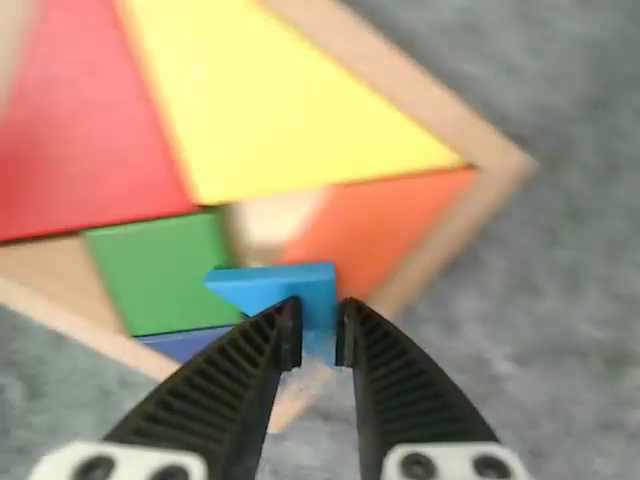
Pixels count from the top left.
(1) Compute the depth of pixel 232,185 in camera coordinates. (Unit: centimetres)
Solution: About 11.7 centimetres.
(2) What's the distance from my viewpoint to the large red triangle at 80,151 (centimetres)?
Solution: About 11.4 centimetres.
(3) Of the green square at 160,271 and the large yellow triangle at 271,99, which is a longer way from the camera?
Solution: The green square.
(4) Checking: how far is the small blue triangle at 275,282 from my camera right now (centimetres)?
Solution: About 12.6 centimetres.
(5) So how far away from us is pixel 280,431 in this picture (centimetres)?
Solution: About 17.0 centimetres.
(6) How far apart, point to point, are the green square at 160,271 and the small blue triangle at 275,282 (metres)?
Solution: About 0.033 metres.
